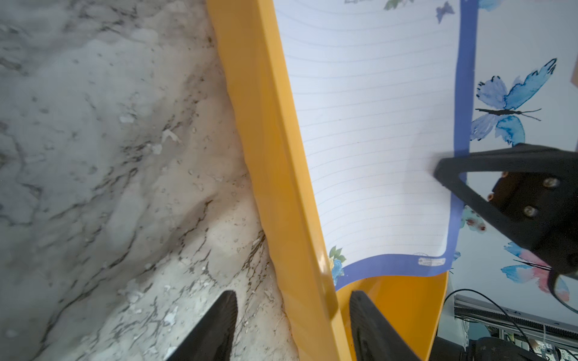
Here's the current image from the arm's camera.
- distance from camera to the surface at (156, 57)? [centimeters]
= 11.3
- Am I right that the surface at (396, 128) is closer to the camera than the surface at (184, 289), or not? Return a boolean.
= false
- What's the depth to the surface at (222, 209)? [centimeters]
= 13.5
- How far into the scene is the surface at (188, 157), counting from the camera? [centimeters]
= 12.2
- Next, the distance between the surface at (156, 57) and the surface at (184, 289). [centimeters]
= 12.4
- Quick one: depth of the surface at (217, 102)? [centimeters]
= 13.6
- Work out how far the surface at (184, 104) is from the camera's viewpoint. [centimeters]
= 12.2
